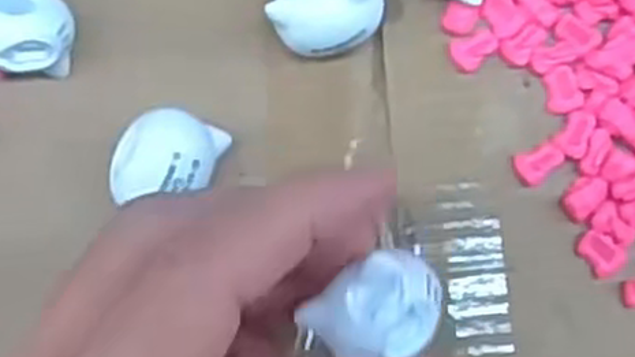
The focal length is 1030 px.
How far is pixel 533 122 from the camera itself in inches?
10.08

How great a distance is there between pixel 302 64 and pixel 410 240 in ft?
0.170

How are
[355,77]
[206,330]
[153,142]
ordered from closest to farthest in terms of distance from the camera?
[206,330] < [153,142] < [355,77]

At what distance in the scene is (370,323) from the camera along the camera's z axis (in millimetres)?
199

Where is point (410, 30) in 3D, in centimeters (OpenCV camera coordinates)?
(2.3, -3.7, 25.7)

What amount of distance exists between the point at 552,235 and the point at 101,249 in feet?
0.380

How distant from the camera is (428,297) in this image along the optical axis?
0.201 m

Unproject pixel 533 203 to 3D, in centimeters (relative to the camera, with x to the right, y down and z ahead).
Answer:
(5.3, 0.6, 25.1)

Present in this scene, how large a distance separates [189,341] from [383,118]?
0.342 feet

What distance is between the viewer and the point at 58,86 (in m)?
0.256

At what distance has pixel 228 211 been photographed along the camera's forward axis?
175mm

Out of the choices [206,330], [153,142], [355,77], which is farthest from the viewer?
[355,77]

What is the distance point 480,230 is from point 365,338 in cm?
6.1

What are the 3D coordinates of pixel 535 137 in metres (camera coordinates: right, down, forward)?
(0.055, -0.010, 0.255)

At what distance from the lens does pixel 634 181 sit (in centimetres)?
24.8

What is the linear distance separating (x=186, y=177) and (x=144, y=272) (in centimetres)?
5.9

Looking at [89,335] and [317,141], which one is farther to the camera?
[317,141]

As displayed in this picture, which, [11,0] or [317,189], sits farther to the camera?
[11,0]

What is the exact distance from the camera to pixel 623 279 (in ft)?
0.821

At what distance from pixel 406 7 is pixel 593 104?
0.053 m

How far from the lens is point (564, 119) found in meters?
0.254

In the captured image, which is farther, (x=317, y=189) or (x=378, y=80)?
(x=378, y=80)

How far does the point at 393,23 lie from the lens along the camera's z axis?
0.258 metres
